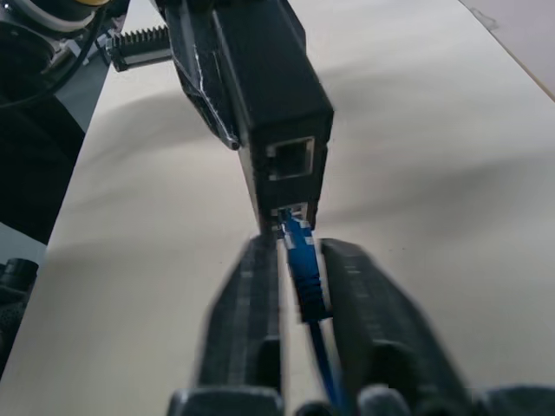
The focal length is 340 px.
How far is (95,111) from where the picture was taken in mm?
336

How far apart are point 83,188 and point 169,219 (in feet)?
0.317

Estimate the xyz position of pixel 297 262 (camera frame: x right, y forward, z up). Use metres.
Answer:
(0.006, 0.090, -0.014)

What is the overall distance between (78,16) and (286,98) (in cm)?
25.1

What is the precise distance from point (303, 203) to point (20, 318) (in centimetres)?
23.4

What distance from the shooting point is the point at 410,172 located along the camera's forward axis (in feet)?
0.693

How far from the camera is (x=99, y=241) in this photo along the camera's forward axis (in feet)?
0.781

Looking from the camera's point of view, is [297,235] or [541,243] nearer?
[297,235]

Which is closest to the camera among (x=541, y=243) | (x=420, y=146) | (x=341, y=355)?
(x=341, y=355)

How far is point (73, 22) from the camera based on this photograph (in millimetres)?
251

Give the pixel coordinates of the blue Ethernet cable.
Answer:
[305,277]

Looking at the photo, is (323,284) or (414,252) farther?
(414,252)

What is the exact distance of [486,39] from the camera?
0.894ft

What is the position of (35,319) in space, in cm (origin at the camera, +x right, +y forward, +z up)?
(-15.2, 21.7, -7.2)

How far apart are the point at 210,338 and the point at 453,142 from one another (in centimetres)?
21.2

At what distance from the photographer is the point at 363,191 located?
210 millimetres

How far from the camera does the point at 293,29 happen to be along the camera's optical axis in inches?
3.50

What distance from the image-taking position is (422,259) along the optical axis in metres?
0.178
